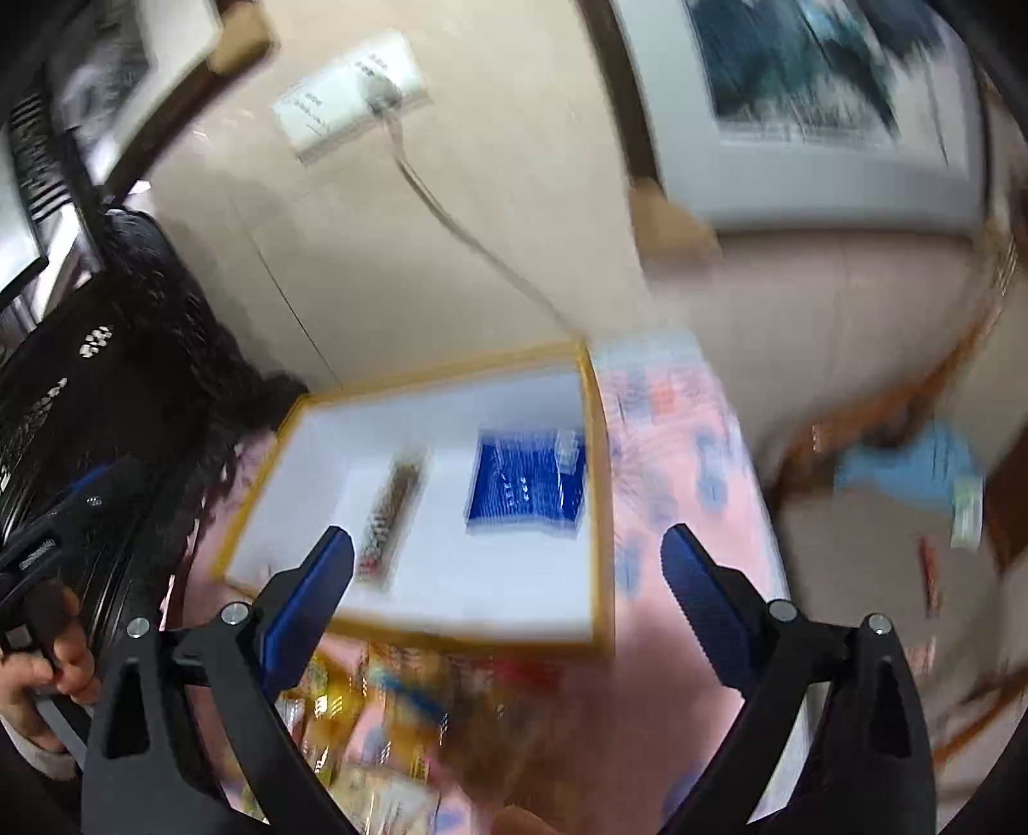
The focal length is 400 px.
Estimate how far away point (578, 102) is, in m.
0.296
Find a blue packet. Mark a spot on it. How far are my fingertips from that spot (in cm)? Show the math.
Where the fingertips would meet: at (513, 529), depth: about 12.9 cm
Blue packet: at (530, 476), depth: about 35.7 cm
Forward = object depth - fingertip depth = 35.7 - 12.9 = 22.8 cm
Right of the fingertips: about 1.7 cm
Down from the fingertips: about 1.5 cm
Distance = sqrt(forward^2 + right^2 + down^2) = sqrt(22.8^2 + 1.7^2 + 1.5^2) = 22.9 cm
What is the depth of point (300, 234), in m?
0.410
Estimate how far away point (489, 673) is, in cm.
23.7
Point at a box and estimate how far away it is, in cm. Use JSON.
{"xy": [512, 589], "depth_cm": 30.9}
